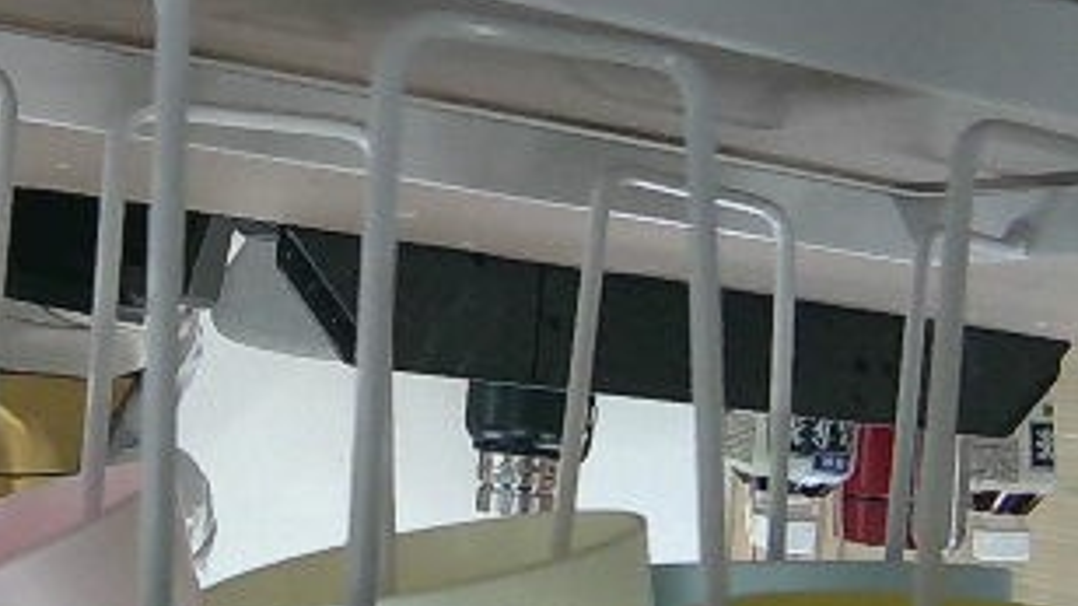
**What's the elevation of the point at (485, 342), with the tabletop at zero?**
roughly 2.9 cm

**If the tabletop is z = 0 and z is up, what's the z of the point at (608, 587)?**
roughly 7.7 cm

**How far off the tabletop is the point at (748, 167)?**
roughly 0.0 cm

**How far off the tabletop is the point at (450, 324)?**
roughly 2.4 cm

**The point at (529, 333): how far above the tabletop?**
roughly 2.3 cm

